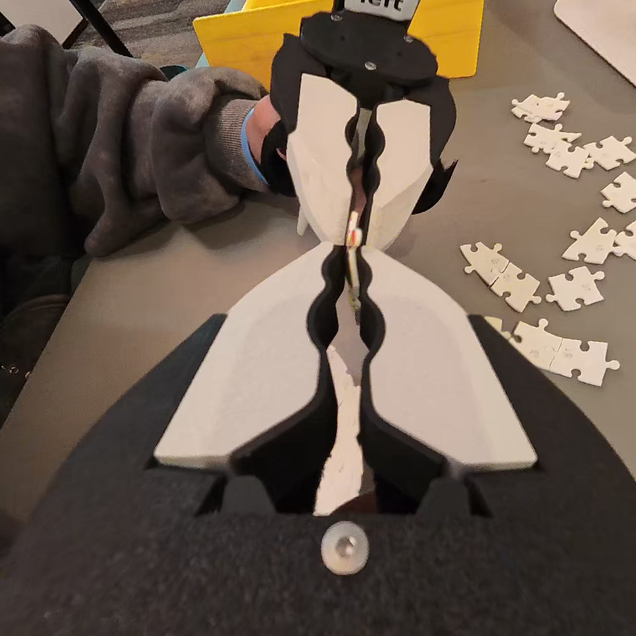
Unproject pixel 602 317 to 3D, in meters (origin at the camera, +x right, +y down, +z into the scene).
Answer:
(0.190, -0.001, 0.243)

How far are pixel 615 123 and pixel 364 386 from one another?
365 mm

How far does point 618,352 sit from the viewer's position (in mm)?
233

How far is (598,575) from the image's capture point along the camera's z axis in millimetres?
51

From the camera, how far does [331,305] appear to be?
10.0 cm

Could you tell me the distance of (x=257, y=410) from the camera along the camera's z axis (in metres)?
0.07

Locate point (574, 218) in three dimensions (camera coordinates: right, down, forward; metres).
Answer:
(0.197, -0.076, 0.272)

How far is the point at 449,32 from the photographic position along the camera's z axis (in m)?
0.32

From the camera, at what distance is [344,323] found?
11.97 inches

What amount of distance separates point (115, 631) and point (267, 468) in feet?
0.09

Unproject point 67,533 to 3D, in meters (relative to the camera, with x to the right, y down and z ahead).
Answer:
(-0.034, 0.029, 0.060)

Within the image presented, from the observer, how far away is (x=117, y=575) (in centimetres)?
5.2

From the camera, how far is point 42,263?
19.07 inches

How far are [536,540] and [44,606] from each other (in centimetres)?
6.2

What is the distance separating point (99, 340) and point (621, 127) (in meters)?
0.49

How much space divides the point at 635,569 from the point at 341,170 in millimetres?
137

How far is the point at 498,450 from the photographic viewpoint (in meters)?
0.07
